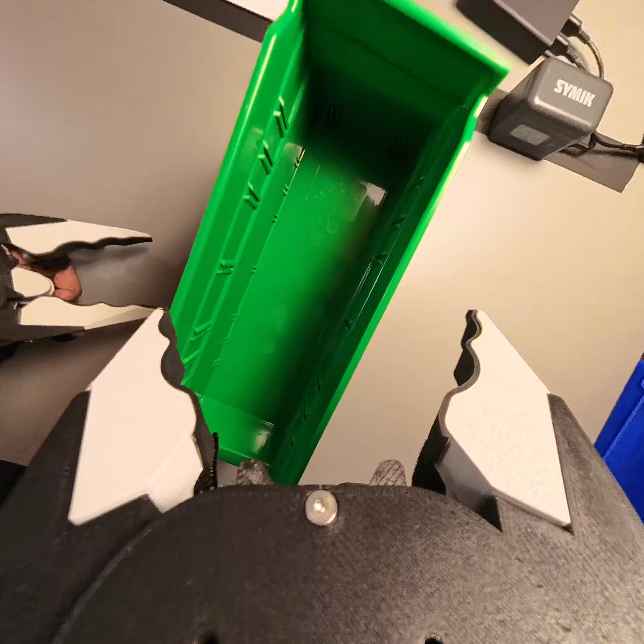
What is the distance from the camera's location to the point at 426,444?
3.04 inches

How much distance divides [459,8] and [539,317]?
1.158 ft

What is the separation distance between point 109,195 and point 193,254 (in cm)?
26.5

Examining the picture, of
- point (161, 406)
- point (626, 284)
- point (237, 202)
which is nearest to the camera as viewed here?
point (161, 406)

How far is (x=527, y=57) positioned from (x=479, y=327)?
1.221ft

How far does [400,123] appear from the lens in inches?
6.82

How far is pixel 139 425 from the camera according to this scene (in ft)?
0.224

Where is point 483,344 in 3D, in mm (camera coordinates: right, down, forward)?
(60, 9, 100)

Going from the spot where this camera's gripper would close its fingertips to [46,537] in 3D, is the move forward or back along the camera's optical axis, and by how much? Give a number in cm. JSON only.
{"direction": "back", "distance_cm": 10.4}

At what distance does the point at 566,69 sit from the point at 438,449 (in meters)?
0.364

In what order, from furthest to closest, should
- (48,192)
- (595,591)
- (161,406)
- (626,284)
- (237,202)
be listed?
(626,284)
(48,192)
(237,202)
(161,406)
(595,591)

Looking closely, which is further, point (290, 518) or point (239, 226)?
point (239, 226)

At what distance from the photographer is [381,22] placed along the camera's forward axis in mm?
123

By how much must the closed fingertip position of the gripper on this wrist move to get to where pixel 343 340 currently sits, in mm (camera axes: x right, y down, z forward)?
(16, 26, 21)

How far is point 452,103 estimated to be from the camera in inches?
5.65

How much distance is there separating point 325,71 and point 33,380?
454 millimetres

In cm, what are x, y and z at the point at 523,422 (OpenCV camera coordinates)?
(5.4, 2.7, 7.2)

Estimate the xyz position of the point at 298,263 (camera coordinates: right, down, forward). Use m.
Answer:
(-0.020, -0.048, 0.224)

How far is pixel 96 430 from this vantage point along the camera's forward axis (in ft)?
0.218

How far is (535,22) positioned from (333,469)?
21.22 inches

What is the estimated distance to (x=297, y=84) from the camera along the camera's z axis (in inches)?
6.11

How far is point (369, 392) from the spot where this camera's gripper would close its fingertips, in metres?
0.232

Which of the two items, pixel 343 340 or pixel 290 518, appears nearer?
pixel 290 518

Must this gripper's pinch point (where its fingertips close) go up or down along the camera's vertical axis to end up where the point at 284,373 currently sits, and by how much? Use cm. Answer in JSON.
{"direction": "down", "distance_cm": 6.2}

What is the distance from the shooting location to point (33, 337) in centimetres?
22.5

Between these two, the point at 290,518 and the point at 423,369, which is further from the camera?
the point at 423,369

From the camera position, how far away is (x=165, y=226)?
310 mm
